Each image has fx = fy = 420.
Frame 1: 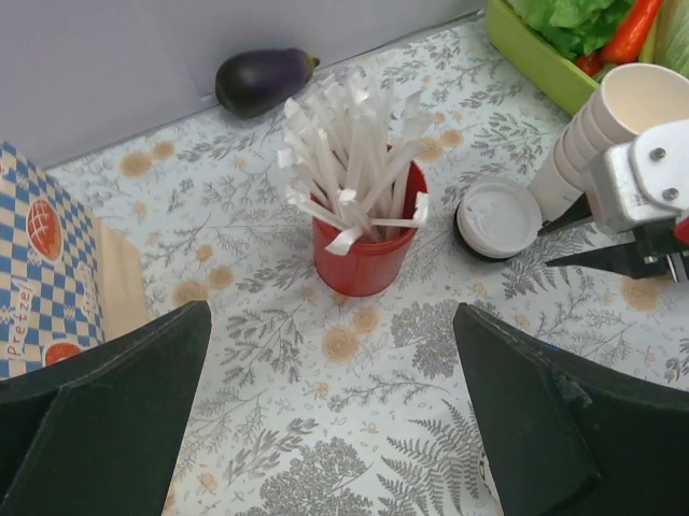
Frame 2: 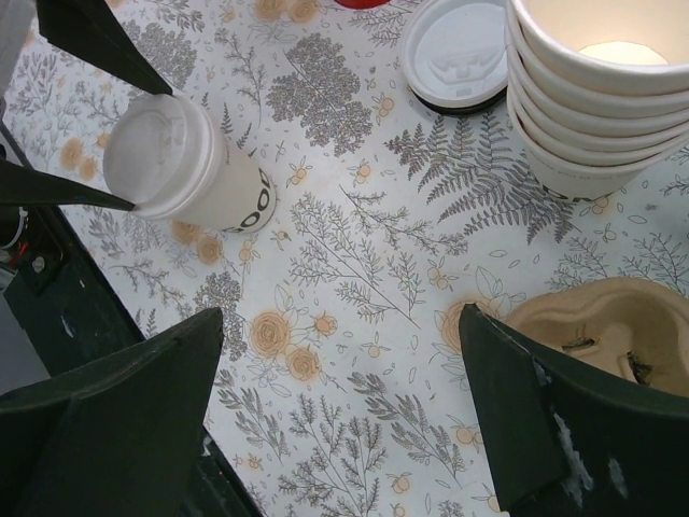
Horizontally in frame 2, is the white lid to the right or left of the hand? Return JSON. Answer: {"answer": "left"}
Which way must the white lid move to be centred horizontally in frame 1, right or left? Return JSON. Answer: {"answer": "left"}
